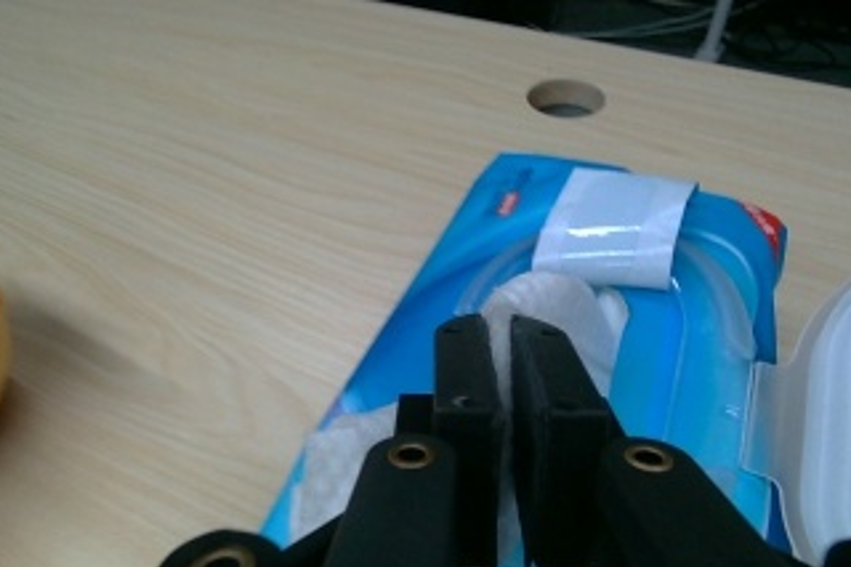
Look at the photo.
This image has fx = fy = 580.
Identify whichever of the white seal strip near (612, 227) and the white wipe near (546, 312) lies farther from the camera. The white seal strip
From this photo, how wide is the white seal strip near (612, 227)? 3.6 cm
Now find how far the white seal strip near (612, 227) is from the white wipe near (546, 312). 6.1 cm
